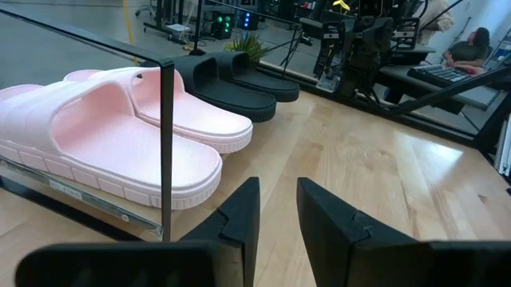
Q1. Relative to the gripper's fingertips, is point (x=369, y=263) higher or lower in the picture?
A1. Point (x=369, y=263) is lower in the picture.

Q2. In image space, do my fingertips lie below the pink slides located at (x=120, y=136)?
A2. Yes.

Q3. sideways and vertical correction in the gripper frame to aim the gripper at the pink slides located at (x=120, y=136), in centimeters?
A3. It's 14.6cm left and 2.2cm down in the gripper's frame.

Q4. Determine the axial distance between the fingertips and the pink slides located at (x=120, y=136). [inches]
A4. Approximately 5.7in.

